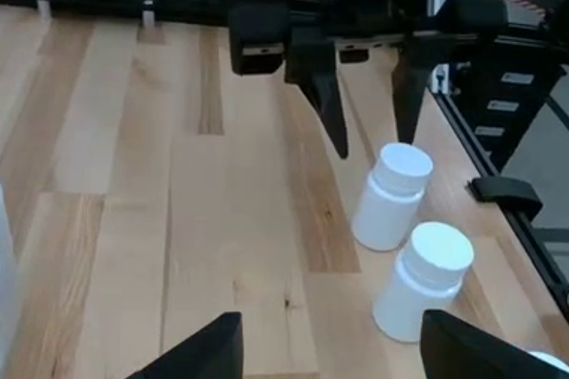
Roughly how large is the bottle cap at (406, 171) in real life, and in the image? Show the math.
True size ≈ 3.4 cm
Endpoints: (379, 159), (427, 180)
Apparent size = √((427 - 379)² + (180 - 159)²) = 52 px
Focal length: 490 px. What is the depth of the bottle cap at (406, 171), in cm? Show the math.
Depth = focal length · true size / apparent size = 490 · 3.4 / 52 = 32.0 cm
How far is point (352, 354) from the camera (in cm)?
29.1
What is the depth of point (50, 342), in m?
0.264
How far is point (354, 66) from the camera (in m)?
0.551
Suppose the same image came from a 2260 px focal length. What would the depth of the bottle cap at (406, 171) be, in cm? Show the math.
Depth = focal length · true size / apparent size = 2260 · 3.4 / 52 = 147.8 cm
